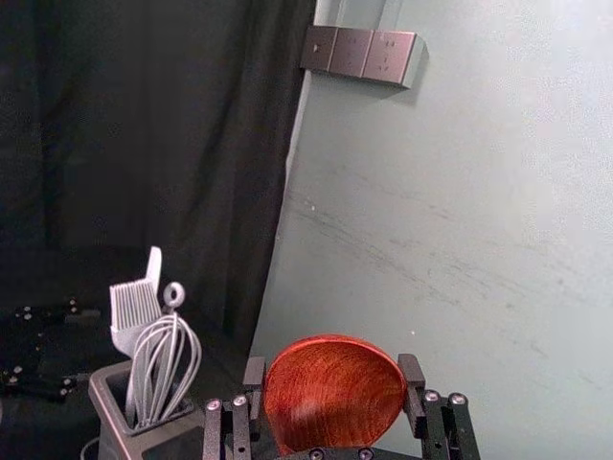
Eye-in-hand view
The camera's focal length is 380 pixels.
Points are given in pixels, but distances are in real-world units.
1. How long would a straight line from the point at 270,168 to the point at 187,238 be?
Approx. 26.0 centimeters
2. Which would the camera see as farther away: the point at 187,238 or the point at 132,111?
The point at 187,238
3. What is the Euclidean distance between the point at 84,118 and the point at 101,82?
Approx. 7.1 centimeters
4. how much further back is the point at 84,118 compared to the point at 594,206
Approx. 15.0 centimeters
5. How much distance separates the camera from the point at 479,38?
Approx. 61.2 centimeters
6. how far is the point at 479,38 from the point at 594,206 in real life
Approx. 31.7 centimeters
7. How far away from the viewer does the point at 101,82 sit?
Approx. 66.9 centimeters
8. What's the depth to the point at 270,168?
Approx. 88.4 centimeters
